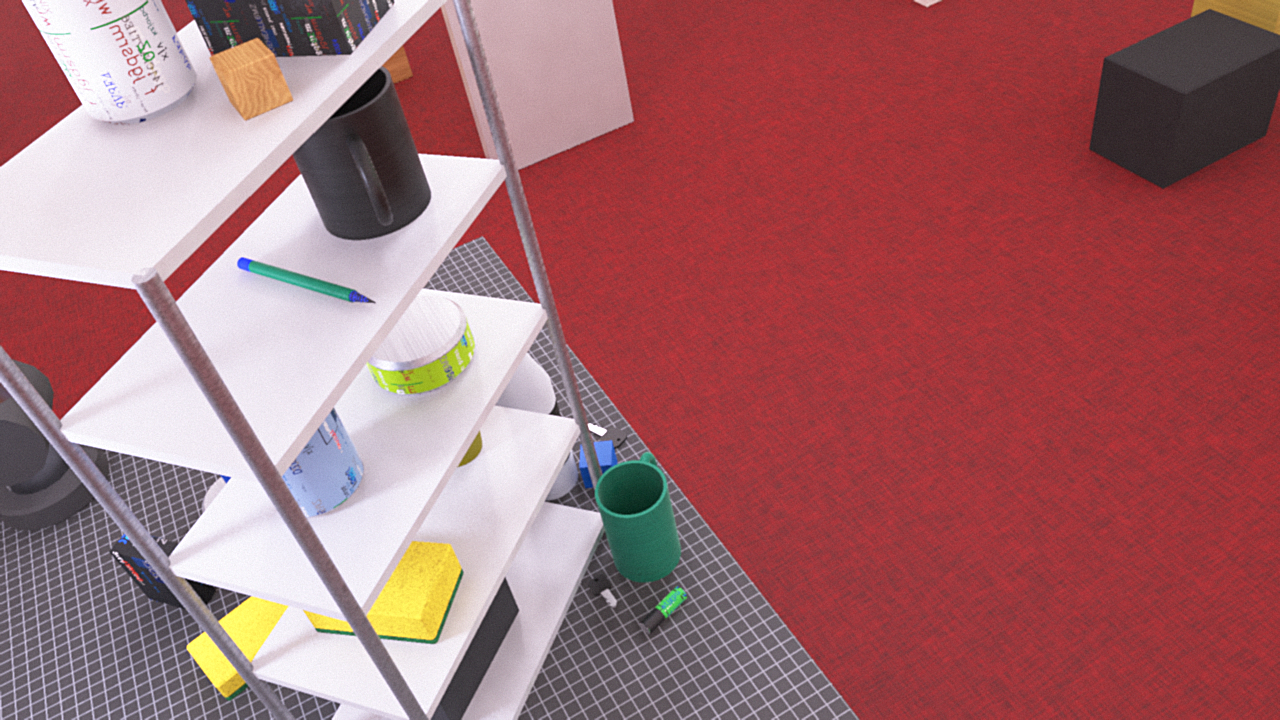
How far apart are point (697, 256) and point (29, 420) in real space, point to point? Answer: 1570 millimeters
How far apart are the mug at pixel (642, 534) and the pen at pixel (302, 280) in real space, point to point? Answer: 404 millimeters
How far apart are the battery at pixel (663, 610) and point (468, 669) in real space, point to point? Answer: 182 millimeters
How far apart are the key at pixel (610, 435) and point (469, 605) in real space, point to point? Answer: 346 millimeters
